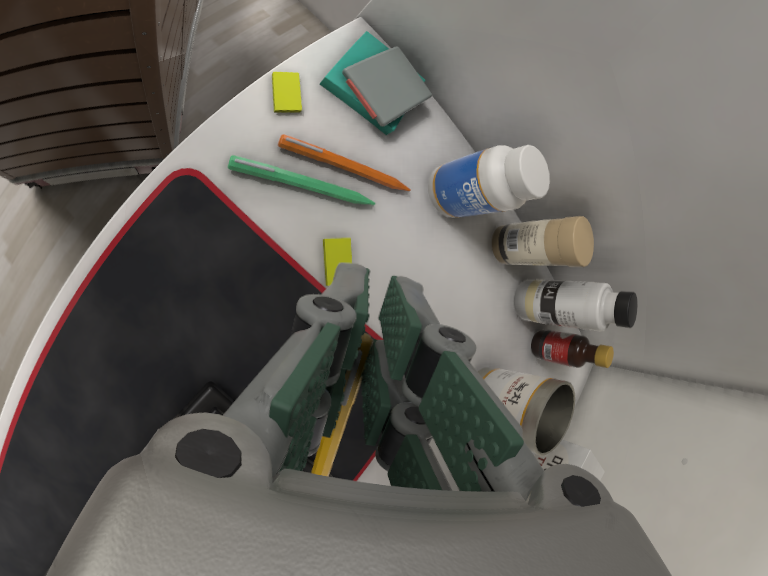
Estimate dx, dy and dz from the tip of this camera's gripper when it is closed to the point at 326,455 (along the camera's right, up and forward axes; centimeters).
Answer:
(-2.3, -6.5, 3.0)

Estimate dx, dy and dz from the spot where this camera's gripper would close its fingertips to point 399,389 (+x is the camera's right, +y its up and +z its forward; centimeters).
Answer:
(1.3, -1.4, -1.4)

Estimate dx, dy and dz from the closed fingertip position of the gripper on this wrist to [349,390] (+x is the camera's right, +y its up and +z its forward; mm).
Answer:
(-8, -23, 14)

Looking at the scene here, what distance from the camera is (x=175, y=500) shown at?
24 mm

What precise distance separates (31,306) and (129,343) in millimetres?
938

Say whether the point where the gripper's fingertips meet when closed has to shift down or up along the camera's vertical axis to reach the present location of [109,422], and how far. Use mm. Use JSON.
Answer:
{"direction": "down", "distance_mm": 74}

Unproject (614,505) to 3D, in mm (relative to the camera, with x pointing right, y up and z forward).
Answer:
(38, -36, 37)

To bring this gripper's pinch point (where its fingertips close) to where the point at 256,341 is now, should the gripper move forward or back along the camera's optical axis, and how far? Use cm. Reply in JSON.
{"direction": "forward", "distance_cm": 9.9}

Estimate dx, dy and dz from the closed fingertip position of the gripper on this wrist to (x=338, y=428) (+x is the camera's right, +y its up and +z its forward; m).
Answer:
(-0.015, -0.047, 0.025)

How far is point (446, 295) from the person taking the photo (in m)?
0.319

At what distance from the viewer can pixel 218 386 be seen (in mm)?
212

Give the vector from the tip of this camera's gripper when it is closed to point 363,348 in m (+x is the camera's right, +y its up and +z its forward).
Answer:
(-0.001, -0.003, 0.010)

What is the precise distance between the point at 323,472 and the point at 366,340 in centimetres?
8.6

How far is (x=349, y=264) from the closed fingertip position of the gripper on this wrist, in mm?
31

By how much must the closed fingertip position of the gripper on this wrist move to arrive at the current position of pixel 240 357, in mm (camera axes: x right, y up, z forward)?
(-95, -28, 93)

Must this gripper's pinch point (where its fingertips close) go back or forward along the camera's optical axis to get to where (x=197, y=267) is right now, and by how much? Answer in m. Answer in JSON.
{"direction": "forward", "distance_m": 0.075}

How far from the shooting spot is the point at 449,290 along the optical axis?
320 millimetres

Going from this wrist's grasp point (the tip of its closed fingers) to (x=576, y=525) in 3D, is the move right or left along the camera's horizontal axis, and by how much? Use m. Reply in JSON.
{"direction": "right", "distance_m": 0.034}

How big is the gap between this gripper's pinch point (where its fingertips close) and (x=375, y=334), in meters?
0.151
